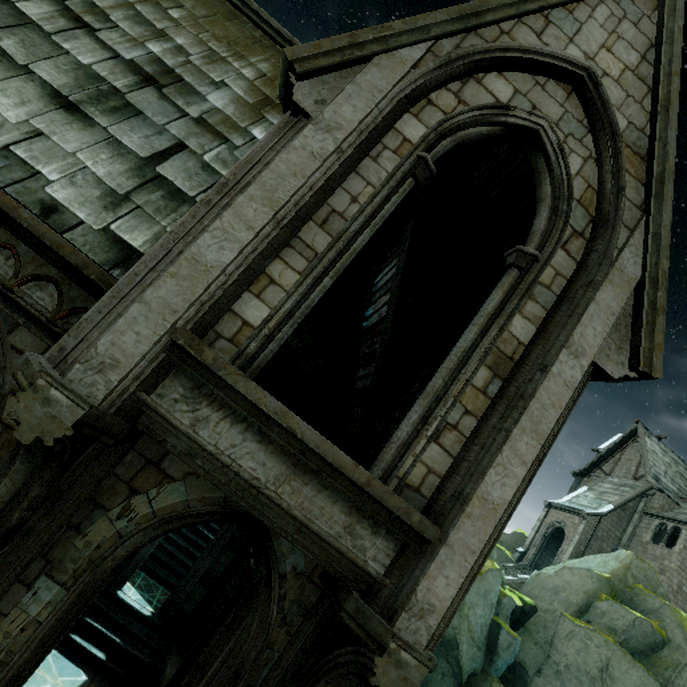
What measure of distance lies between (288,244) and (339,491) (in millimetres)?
2565

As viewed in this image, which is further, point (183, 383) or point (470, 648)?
point (470, 648)

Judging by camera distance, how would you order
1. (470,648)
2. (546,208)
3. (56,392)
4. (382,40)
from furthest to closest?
(470,648)
(546,208)
(382,40)
(56,392)

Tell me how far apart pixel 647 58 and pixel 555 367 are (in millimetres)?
4624

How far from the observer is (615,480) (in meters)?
36.1

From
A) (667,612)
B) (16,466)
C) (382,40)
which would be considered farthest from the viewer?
(667,612)

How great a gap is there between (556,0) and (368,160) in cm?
345

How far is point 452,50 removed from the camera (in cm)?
514

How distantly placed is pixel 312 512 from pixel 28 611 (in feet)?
10.5

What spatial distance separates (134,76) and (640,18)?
23.8 feet

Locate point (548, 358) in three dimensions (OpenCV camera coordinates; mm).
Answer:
(2283, 169, 4755)

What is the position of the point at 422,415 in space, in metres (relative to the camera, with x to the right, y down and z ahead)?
(0.87, 0.80, 4.69)

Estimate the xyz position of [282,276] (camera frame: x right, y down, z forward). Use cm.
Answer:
(-63, -68, 441)

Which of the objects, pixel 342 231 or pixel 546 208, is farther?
pixel 546 208

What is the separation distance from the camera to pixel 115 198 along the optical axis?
530cm

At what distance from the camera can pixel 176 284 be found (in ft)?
12.9

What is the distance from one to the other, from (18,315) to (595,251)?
6750mm

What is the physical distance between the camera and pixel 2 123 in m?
5.06

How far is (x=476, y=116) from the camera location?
5.36 m

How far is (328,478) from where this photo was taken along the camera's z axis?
4.06 m

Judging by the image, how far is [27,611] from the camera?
14.3ft

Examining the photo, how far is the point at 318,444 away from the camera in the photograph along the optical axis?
13.2ft
